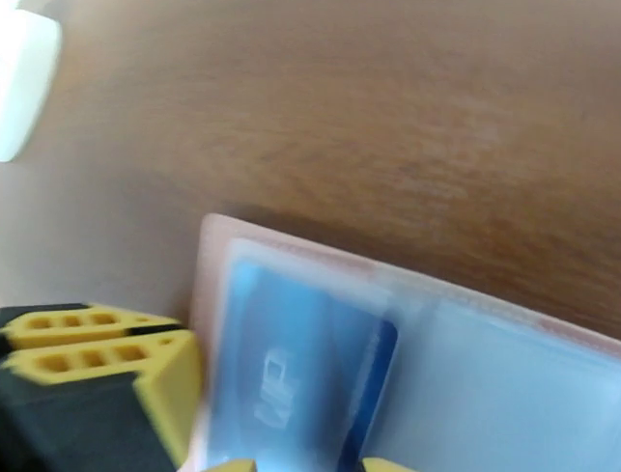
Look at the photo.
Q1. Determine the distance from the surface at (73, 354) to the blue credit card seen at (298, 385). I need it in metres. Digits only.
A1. 0.066

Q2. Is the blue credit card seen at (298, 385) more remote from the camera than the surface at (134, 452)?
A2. yes

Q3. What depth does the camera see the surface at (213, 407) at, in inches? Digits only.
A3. 5.1

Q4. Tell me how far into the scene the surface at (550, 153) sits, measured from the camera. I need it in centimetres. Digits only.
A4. 9.0

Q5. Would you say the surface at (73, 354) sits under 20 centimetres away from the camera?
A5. yes

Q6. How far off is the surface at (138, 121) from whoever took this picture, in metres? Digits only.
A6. 0.160

